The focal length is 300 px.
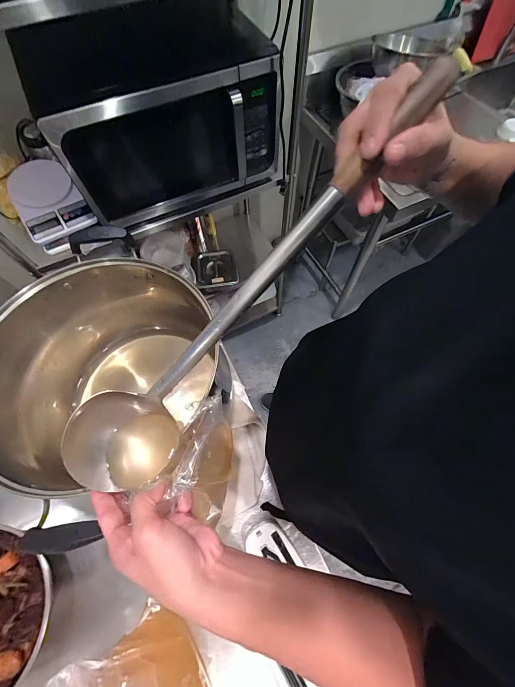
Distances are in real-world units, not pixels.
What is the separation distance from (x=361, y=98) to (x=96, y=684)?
55.75 inches

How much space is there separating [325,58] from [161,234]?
76.9 centimetres

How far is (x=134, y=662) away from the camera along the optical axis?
40.8 centimetres

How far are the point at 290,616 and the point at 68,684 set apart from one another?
37.0cm

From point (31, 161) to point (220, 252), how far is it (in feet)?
1.977

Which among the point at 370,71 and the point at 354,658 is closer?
the point at 354,658

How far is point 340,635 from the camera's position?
23.9cm

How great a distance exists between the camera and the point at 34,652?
419mm

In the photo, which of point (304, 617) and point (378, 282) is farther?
point (378, 282)

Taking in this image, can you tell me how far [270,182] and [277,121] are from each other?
0.187 m

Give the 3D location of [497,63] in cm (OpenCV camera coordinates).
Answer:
(92.2, -107.9, 109.4)

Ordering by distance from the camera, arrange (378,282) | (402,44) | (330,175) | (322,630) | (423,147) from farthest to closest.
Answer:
1. (378,282)
2. (330,175)
3. (402,44)
4. (322,630)
5. (423,147)

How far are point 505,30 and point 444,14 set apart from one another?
0.990ft

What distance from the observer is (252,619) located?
22.6cm

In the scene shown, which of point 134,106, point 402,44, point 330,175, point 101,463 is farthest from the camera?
point 330,175

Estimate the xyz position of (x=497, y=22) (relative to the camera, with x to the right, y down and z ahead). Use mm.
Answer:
(828, -1107, 980)

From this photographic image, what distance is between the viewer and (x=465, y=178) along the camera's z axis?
0.994 feet

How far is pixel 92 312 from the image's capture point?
0.547m

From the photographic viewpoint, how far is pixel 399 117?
0.208 m

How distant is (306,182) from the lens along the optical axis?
128.4 cm

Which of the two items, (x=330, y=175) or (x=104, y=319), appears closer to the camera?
(x=104, y=319)

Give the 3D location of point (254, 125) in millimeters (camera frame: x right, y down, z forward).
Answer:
(-6, -501, 668)

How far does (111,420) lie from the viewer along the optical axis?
0.299 meters
